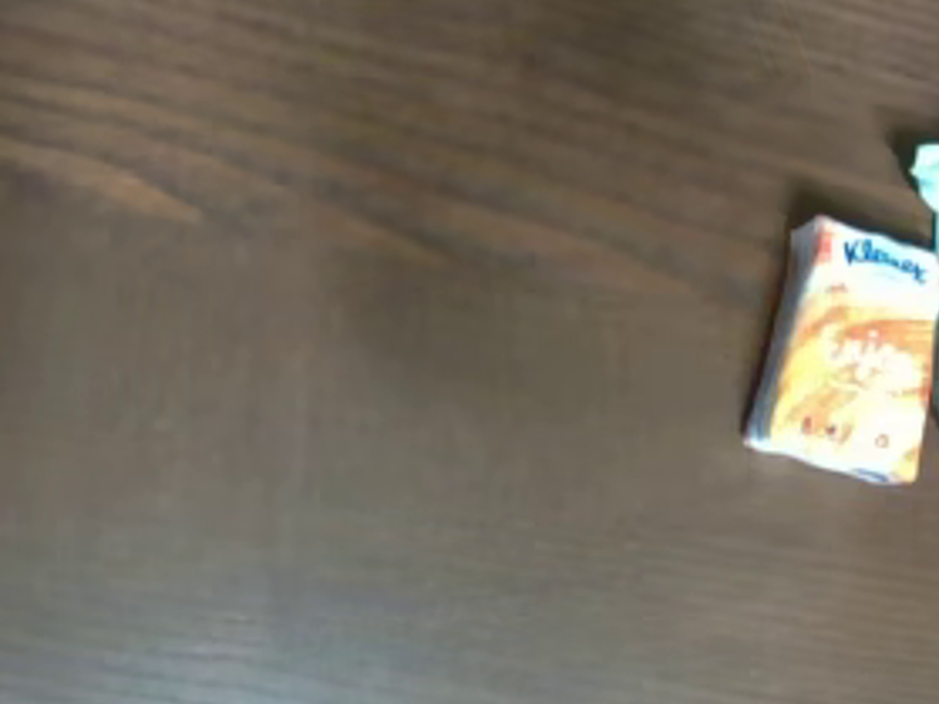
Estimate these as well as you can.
1. How far does the camera sit from the orange packet in cm?
33.3 cm.
2. Next: overall length of the orange packet. I need it in cm.
7.3 cm.
3. How wide should I open the fingers to get around the orange packet in cm?
4.9 cm.
